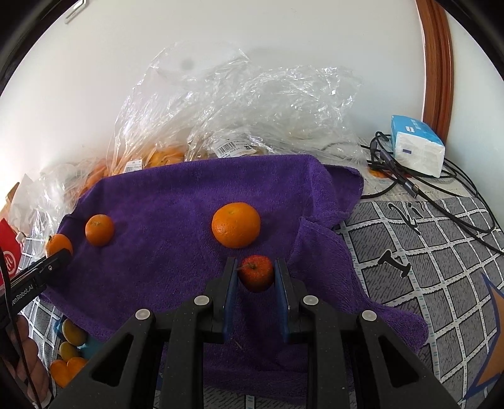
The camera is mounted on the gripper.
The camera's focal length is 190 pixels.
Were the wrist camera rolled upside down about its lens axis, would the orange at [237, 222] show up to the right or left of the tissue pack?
right
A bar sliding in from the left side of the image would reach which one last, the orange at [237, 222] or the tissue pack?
the tissue pack
